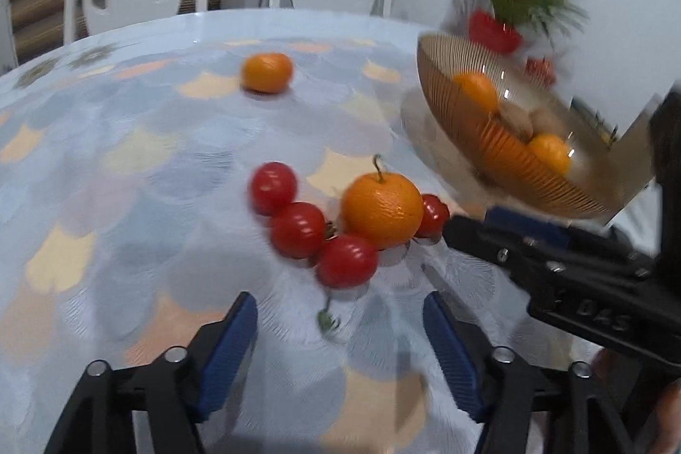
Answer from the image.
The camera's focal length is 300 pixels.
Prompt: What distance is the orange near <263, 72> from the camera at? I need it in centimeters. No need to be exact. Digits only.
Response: 21

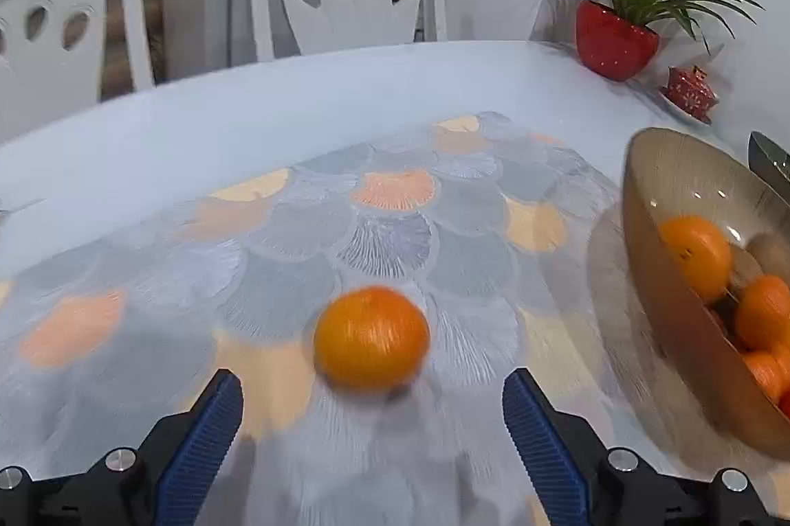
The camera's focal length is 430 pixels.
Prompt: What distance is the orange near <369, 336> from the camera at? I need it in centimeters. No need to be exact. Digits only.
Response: 15

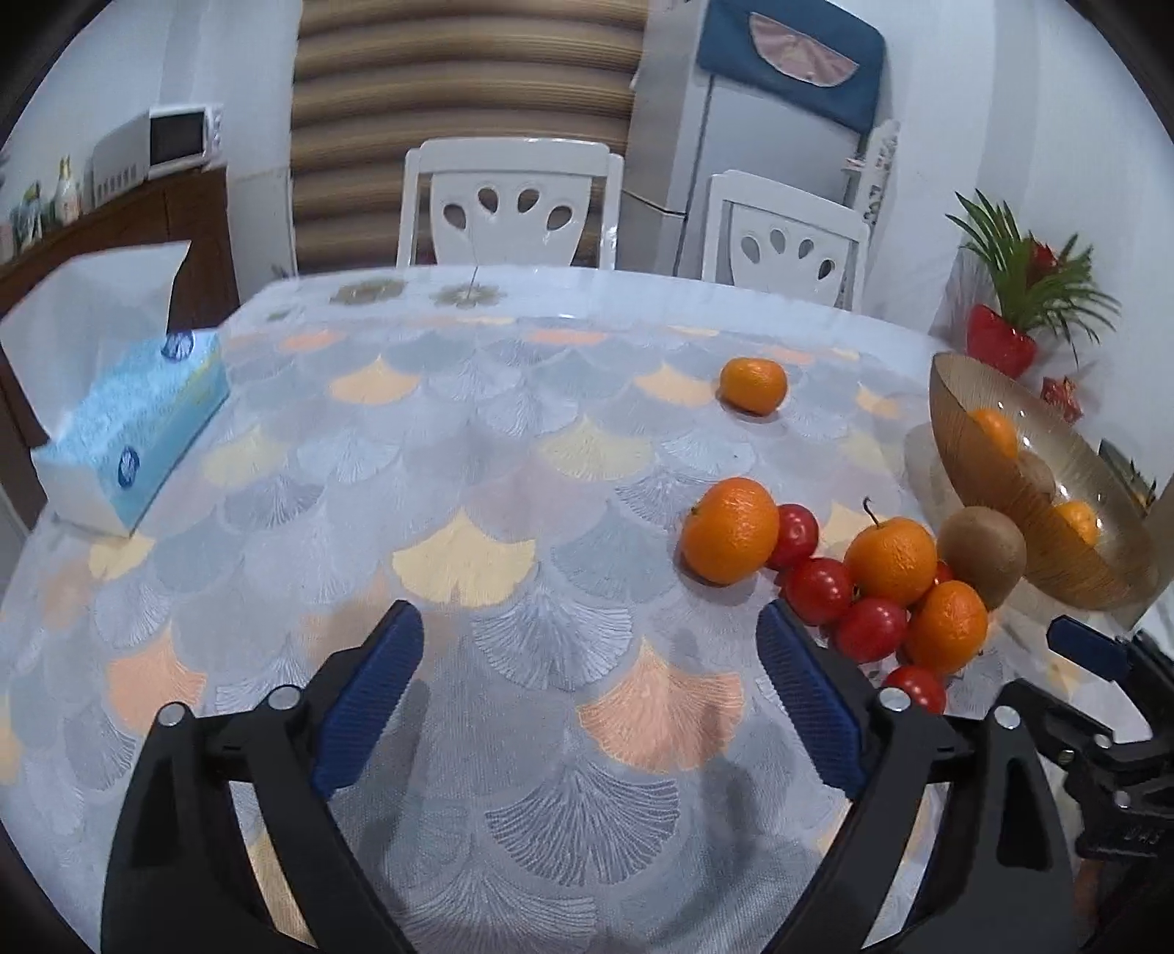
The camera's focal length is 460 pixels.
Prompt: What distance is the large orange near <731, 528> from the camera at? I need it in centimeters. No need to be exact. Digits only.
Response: 16

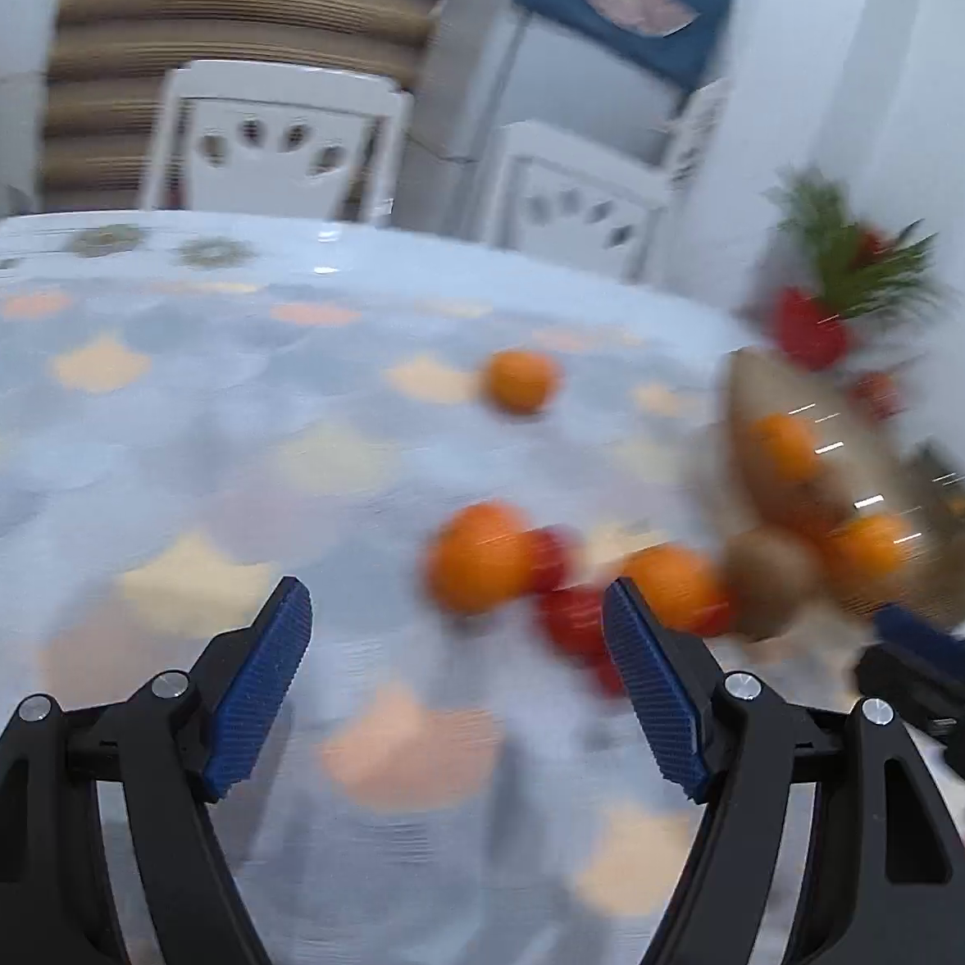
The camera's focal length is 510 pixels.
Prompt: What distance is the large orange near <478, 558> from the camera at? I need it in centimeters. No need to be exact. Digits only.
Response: 17

